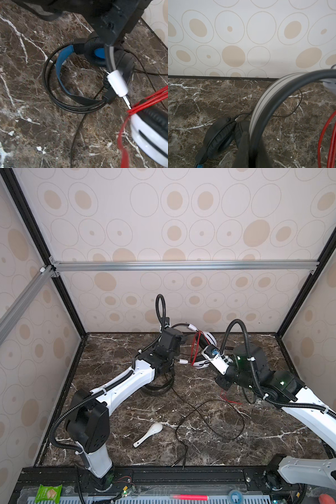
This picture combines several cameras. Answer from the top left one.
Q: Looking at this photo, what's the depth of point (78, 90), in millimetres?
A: From where the picture was taken, point (78, 90) is about 454 millimetres away.
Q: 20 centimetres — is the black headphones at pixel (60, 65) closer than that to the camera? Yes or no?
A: No.
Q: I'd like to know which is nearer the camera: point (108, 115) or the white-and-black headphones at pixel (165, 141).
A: Comparing point (108, 115) and the white-and-black headphones at pixel (165, 141), the smaller distance from the camera belongs to the white-and-black headphones at pixel (165, 141).
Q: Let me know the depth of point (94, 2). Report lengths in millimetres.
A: Measured from the camera, point (94, 2) is 153 millimetres away.
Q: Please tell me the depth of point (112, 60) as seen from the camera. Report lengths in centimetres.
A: Measured from the camera, point (112, 60) is 22.9 centimetres away.
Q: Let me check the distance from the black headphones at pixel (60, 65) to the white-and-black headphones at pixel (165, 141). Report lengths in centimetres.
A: The distance from the black headphones at pixel (60, 65) to the white-and-black headphones at pixel (165, 141) is 32.7 centimetres.
